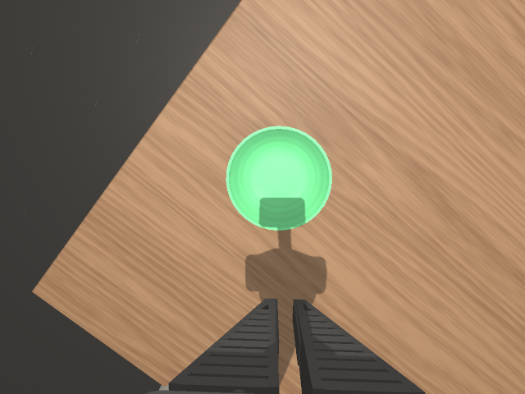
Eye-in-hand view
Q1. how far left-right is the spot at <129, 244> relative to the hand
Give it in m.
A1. It's 0.201 m to the left.

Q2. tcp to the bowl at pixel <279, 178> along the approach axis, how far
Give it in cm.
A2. It's 23.7 cm.

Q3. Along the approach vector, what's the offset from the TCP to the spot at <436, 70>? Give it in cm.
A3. Still 23.4 cm.

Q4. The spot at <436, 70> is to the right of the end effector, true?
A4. yes

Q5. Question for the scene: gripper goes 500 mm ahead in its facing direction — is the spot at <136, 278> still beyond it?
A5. no

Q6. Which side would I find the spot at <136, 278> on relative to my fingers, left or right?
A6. Easy: left.

